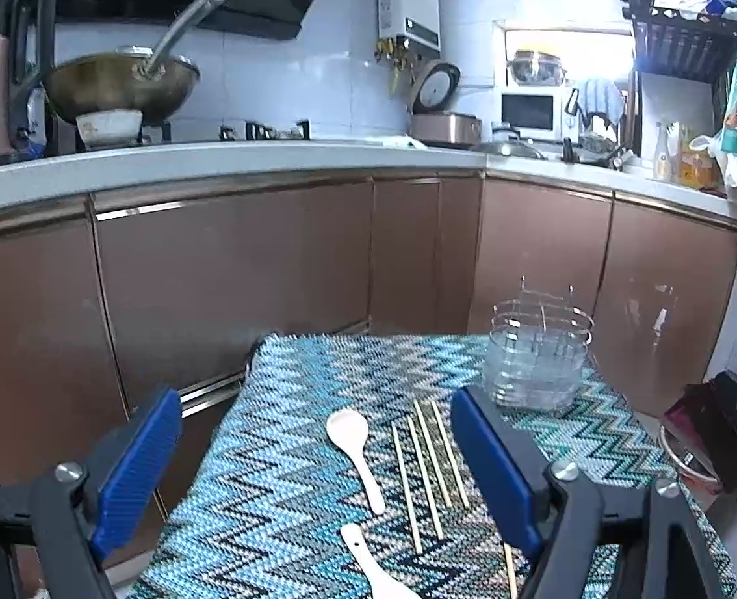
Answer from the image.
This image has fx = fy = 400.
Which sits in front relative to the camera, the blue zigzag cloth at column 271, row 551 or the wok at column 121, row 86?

blue zigzag cloth

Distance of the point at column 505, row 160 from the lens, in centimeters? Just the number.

118.2

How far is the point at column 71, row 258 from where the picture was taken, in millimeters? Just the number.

385

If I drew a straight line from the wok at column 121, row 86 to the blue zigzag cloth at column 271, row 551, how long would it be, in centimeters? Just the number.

69.7

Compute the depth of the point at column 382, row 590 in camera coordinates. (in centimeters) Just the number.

27.3

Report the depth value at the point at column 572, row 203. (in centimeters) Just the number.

108.7

